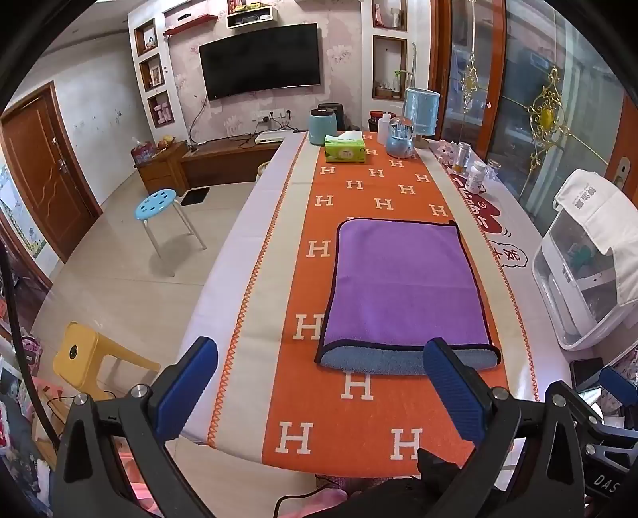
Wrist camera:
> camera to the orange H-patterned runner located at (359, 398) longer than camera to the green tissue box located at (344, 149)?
No
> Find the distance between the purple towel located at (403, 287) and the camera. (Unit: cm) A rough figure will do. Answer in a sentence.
Measured from the camera, the purple towel located at (403, 287) is 41 cm away.
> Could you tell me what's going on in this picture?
Dark gripper arms with blue pads reach toward a table where a purple cloth lies on a runner, in a living space with a wall-mounted TV and a wooden door.
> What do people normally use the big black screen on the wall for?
Watching TV
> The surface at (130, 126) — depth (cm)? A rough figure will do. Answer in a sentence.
The range from the camera to the surface at (130, 126) is 220 cm.
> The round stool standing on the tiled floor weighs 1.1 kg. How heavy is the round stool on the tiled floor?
The round stool weighs 1.1 kg.
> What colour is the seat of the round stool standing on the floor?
Light blue
